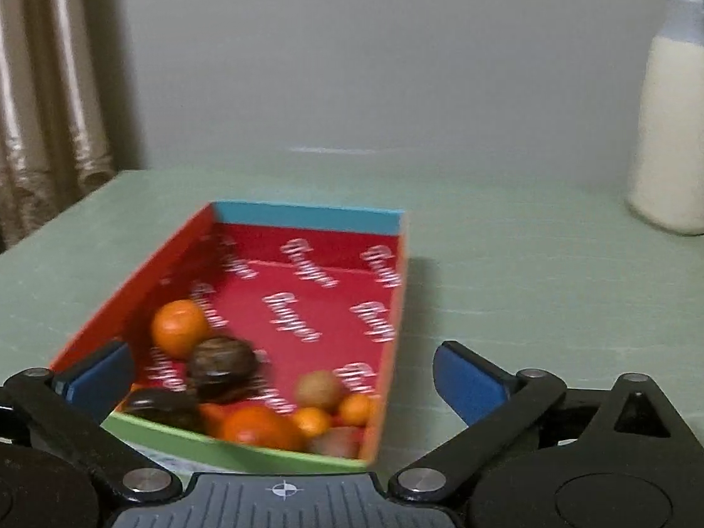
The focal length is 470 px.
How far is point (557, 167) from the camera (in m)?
0.55
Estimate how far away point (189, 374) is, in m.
0.27
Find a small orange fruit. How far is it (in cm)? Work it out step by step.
Pixel: (178, 326)
Endpoints: (158, 348), (199, 307)
Size in pixels = √((199 - 158)² + (348 - 307)²) = 58 px
Physical size ≈ 3.9 cm
Depth = focal length × physical size / size in pixels = 470 × 3.9 / 58 = 31.6 cm
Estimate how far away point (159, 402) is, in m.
0.20
